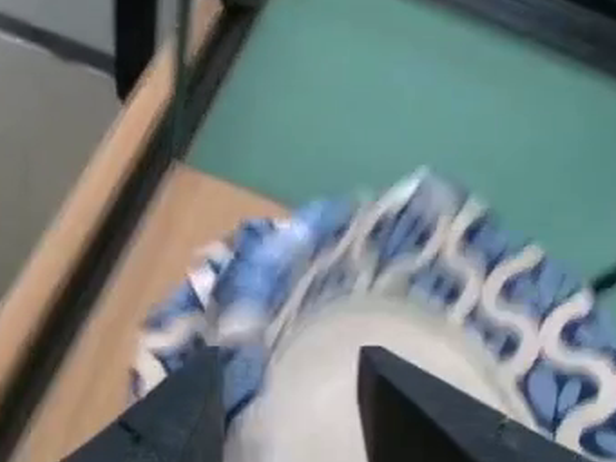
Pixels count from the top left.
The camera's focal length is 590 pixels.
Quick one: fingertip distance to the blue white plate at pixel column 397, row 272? I'd put it at 12.0 cm.
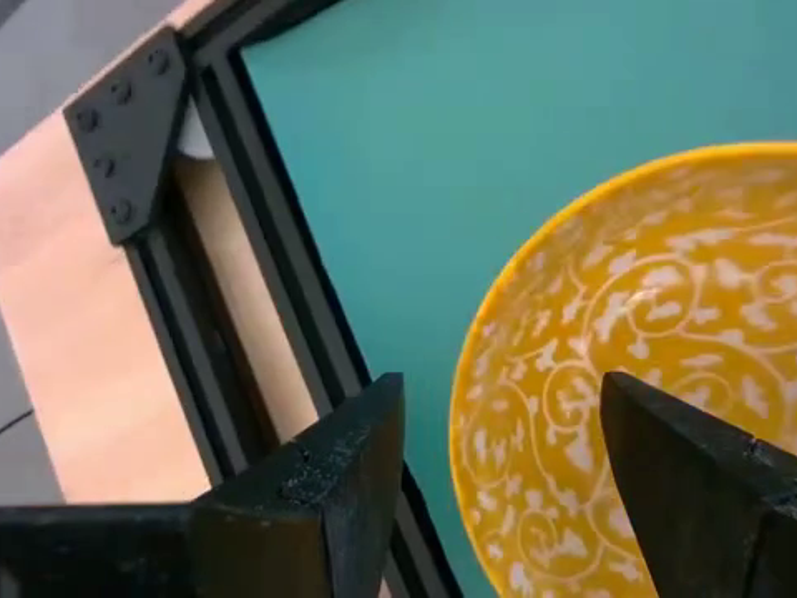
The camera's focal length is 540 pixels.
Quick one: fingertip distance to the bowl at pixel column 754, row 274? I'd put it at 6.0 cm.
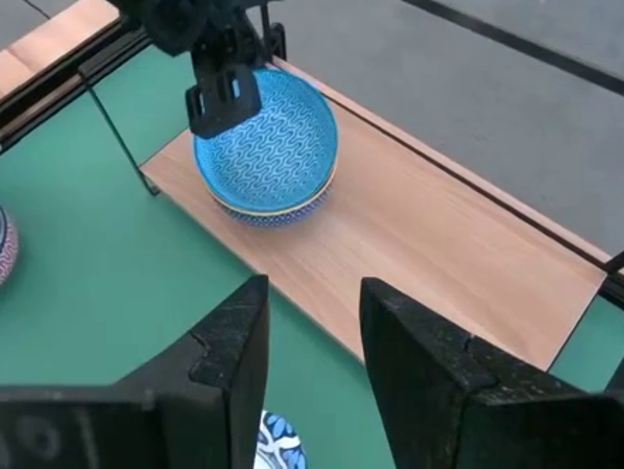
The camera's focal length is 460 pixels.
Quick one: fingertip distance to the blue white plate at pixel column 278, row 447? I'd put it at 28.1 cm.
